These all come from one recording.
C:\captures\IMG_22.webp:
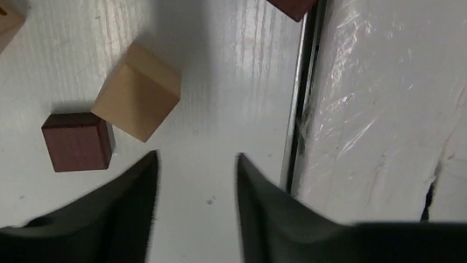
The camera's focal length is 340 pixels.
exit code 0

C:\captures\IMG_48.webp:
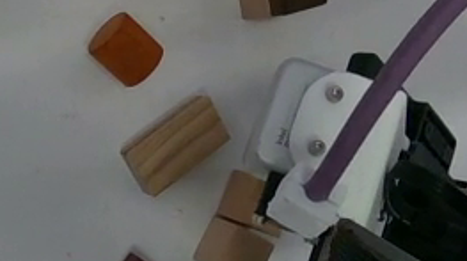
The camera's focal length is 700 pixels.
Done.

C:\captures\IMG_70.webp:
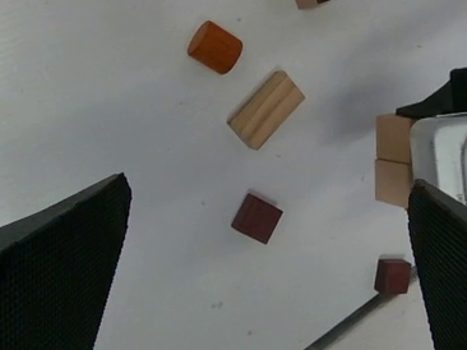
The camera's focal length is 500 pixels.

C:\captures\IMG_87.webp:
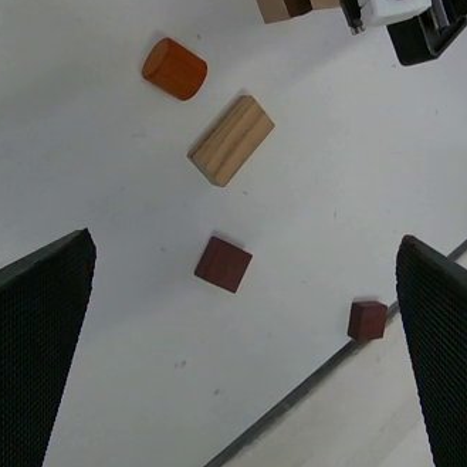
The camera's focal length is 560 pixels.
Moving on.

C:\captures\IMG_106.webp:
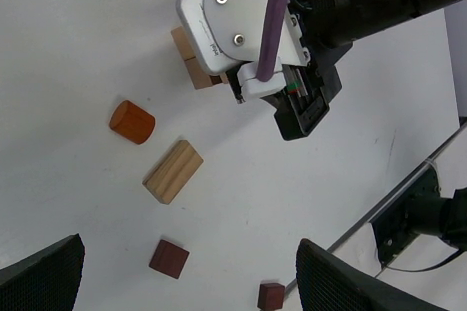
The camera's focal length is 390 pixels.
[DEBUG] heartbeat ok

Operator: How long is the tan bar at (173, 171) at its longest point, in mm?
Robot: 62 millimetres
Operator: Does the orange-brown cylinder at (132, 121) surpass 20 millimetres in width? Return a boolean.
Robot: true
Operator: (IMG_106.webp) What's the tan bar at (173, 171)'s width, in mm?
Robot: 33 millimetres
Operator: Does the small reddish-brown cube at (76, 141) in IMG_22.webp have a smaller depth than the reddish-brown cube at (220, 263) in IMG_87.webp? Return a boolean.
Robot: true
